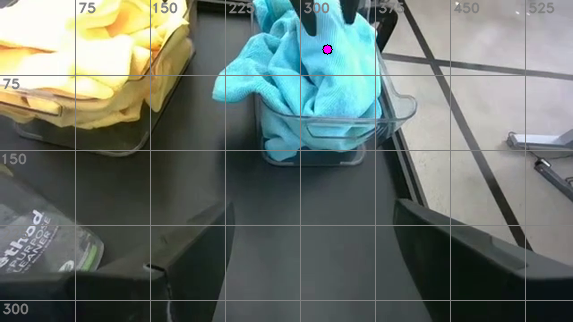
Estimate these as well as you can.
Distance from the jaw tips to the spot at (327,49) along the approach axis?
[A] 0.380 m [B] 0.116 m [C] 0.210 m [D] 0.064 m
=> [C] 0.210 m
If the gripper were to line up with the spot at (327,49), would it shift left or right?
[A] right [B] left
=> [A] right
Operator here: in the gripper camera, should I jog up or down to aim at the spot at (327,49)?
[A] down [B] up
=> [B] up
